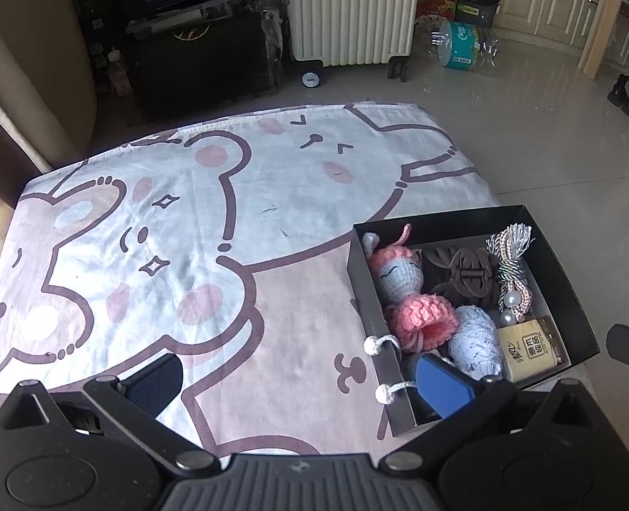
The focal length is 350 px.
Say the depth of pixel (x=587, y=260). Roughly is fine. Say it as you would aloud.
fifty-nine centimetres

How much greater is the camera distance to pixel (x=468, y=115) than to the low bed at (x=186, y=222)? Roughly is fine. Say it as you would aloud.
forty-six centimetres

nearer the camera? pixel (x=220, y=190) or pixel (x=513, y=86)
pixel (x=220, y=190)

Can you tell how far pixel (x=331, y=428) is from the camera? Roughly is fine. Say it as you would aloud.
twenty-seven centimetres

Find the distance between the low bed at (x=186, y=222) and pixel (x=468, y=115). Roughly is fine. Say it as you would aloud.
eighty-one centimetres

What's the camera depth reading for pixel (x=462, y=96)? Roughly is fine. Say it as you would aloud.
ninety-one centimetres

